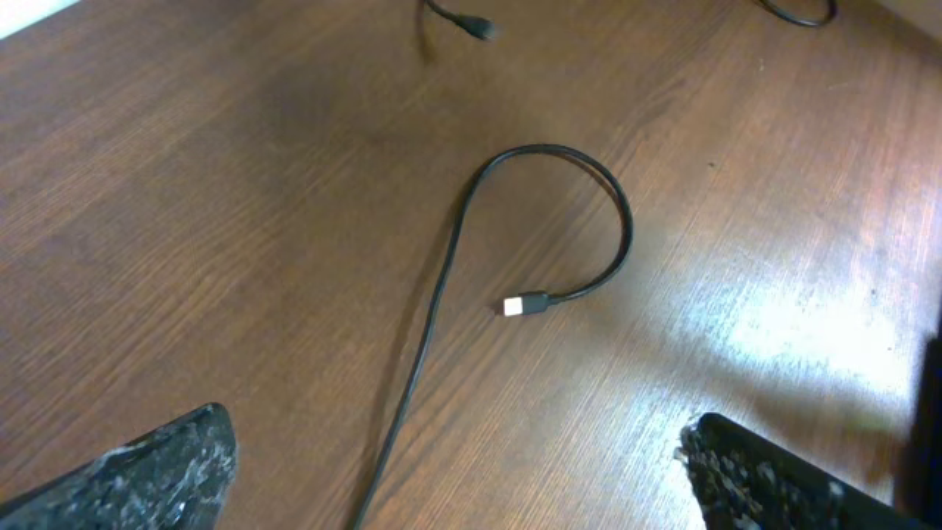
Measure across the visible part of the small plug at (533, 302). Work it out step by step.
Real size ≈ 3.3 cm
Edge pixels: (504, 306), (549, 301)
Size in the image = √((549 − 504)² + (306 − 301)²) = 45 px
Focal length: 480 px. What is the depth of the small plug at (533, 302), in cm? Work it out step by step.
Distance from the camera = focal length × real size ÷ size in the image = 480 × 3.3 ÷ 45 = 35.2 cm
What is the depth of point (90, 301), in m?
0.286
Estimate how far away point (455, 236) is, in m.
0.355
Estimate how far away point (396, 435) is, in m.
0.293
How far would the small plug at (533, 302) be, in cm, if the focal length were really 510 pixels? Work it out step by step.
Distance from the camera = focal length × real size ÷ size in the image = 510 × 3.3 ÷ 45 = 37.4 cm
